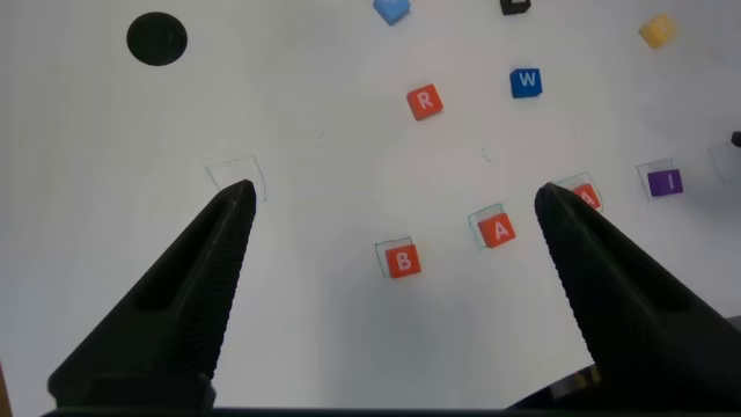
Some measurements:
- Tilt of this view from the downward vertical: 12°
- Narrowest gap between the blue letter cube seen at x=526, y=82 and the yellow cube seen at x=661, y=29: 16.8 centimetres
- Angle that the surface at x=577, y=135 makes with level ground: 0°
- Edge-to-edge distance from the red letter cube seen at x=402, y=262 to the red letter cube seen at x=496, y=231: 7.9 centimetres
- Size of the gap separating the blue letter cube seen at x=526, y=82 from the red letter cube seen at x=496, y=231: 13.8 centimetres
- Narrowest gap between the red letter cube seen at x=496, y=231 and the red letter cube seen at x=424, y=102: 12.8 centimetres
